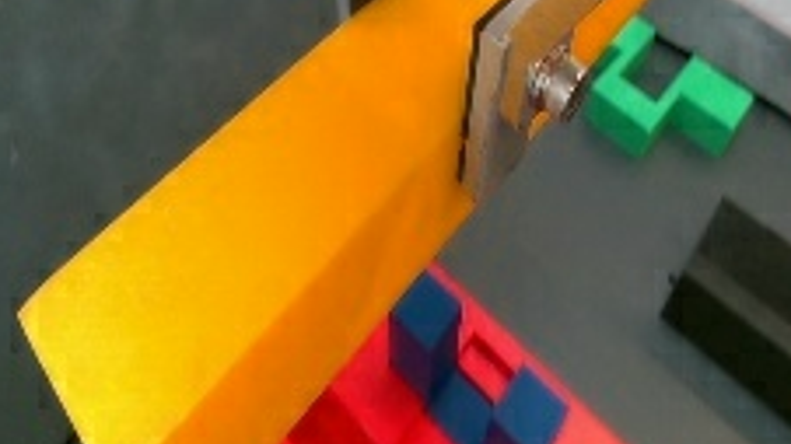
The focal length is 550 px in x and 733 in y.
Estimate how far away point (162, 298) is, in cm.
11.0
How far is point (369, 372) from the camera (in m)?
0.35
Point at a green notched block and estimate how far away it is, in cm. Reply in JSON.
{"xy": [705, 106], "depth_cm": 49.3}
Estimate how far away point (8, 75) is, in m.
0.36
